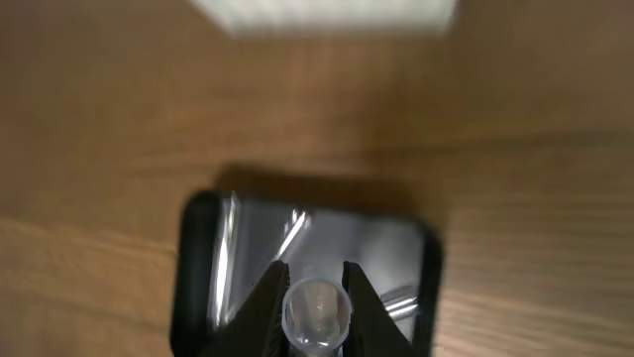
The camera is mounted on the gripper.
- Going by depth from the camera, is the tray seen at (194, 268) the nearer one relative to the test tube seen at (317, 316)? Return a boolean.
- False
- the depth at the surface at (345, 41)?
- ~25.6 cm
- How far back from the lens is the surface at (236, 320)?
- ~7.1 cm
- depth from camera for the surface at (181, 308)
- ~25.0 cm
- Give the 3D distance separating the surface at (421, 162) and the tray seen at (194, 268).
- ~19.3 cm
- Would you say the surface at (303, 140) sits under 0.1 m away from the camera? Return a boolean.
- False
